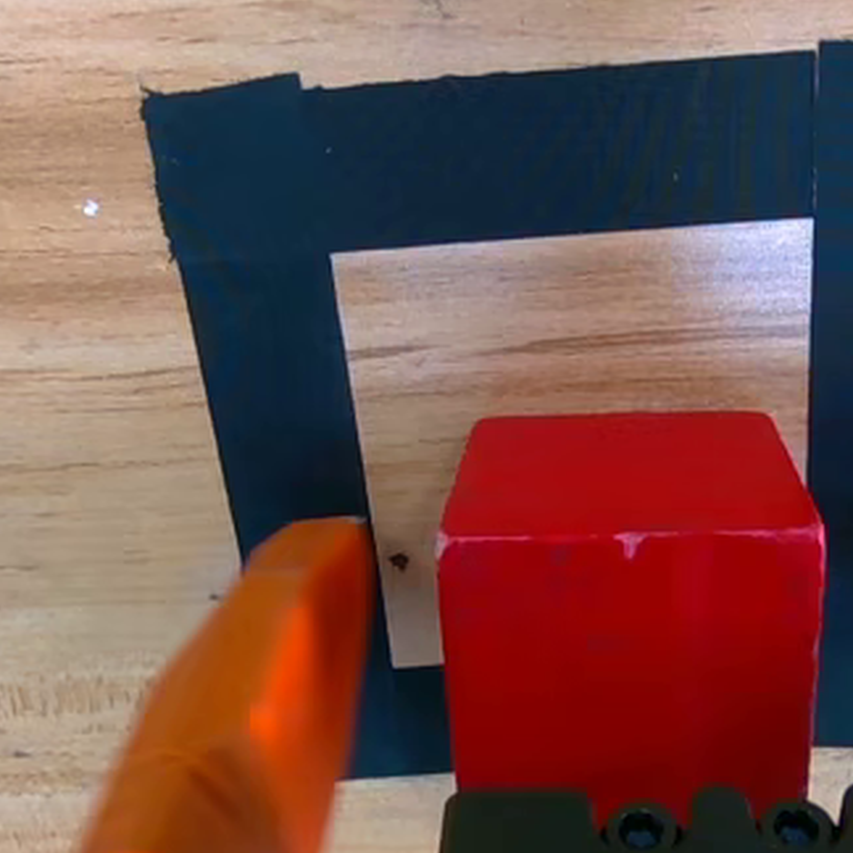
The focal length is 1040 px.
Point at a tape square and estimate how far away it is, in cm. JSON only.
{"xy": [564, 143], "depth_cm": 12.9}
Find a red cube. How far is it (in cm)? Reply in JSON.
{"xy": [630, 604], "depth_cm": 10.9}
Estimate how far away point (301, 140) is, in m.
0.13
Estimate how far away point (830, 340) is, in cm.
13.8
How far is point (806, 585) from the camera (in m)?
0.11
